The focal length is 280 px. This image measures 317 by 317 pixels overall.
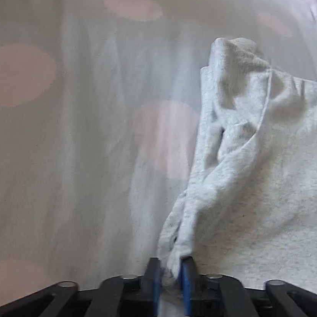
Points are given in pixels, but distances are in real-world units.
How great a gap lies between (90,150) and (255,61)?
167 millimetres

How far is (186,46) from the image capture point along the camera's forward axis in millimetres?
295

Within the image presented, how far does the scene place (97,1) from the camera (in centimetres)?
29.5

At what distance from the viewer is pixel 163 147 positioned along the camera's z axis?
0.699 ft

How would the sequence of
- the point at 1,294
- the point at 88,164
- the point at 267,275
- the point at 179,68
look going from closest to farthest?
the point at 1,294
the point at 267,275
the point at 88,164
the point at 179,68

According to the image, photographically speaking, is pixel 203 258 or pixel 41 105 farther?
pixel 41 105

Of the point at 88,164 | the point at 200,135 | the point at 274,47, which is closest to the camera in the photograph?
the point at 88,164

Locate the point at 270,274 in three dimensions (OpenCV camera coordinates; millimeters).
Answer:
(73, 74, 163)

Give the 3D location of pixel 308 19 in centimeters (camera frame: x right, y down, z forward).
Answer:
(35.6, -35.6, 56.9)

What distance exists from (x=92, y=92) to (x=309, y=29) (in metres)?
0.543

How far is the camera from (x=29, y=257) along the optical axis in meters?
0.142

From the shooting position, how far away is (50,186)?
170 mm

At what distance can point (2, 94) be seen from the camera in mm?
193

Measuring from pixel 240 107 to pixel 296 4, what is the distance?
62.8 cm

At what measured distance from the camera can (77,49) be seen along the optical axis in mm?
240

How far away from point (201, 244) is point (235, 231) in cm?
2.7

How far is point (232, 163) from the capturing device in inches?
6.96

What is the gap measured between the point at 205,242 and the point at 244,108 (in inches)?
4.47

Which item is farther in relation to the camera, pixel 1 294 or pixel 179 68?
pixel 179 68

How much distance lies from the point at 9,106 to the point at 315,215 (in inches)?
9.54

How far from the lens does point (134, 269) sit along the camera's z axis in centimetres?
15.8

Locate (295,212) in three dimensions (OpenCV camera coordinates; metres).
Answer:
(0.098, 0.036, 0.184)

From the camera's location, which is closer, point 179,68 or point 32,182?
point 32,182
